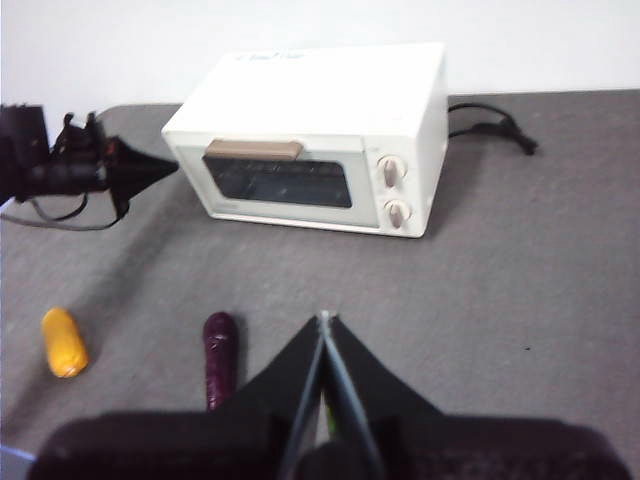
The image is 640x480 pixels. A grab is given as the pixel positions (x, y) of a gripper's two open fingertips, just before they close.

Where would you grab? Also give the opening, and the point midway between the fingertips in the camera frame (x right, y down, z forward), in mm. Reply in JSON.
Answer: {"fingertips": [[202, 365], [246, 353]], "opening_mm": 59, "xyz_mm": [-136, 159, 594]}

